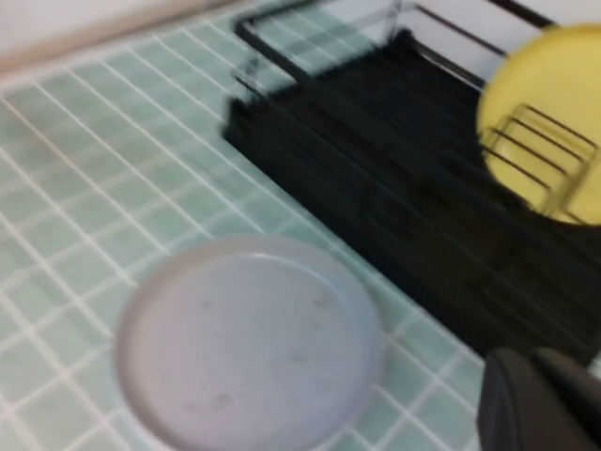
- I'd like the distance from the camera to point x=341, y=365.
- 43.0 cm
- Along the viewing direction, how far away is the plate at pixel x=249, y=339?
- 43.5 cm
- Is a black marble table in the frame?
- no
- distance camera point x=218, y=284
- 46.3 cm
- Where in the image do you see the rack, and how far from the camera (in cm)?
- x=394, y=208, 51.8 cm
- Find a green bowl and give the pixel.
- not visible
